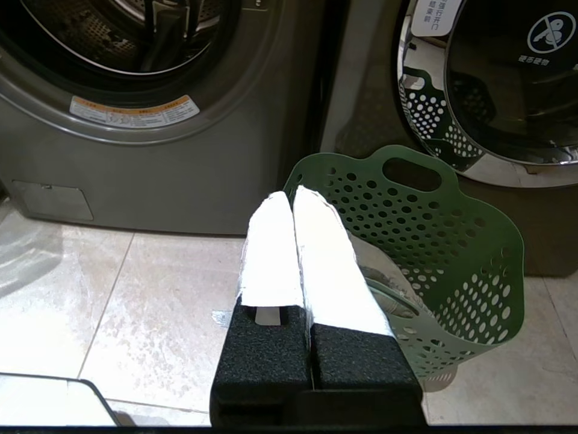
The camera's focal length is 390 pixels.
Input: Tell me how far it is between the spot at pixel (x=219, y=197) and the spot at pixel (x=49, y=164). Measure in millimeters.
Output: 366
Input: How far is the spot at pixel (x=298, y=52) away from the spot at pixel (x=99, y=342) in millimeters?
Output: 678
Input: Farther one, the spot at pixel (x=99, y=92) or the spot at pixel (x=356, y=233)?
Output: spot at pixel (x=356, y=233)
